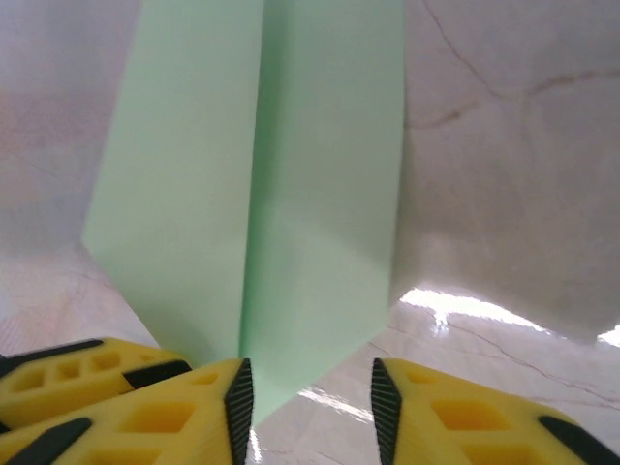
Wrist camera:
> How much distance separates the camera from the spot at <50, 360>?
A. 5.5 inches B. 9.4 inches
A
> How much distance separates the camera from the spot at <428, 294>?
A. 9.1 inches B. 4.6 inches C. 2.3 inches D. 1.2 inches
B
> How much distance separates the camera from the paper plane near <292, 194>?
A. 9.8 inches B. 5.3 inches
B
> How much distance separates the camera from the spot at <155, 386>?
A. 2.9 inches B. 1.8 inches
A
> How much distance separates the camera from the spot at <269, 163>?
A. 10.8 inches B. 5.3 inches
B
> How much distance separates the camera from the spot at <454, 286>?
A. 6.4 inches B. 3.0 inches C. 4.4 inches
C
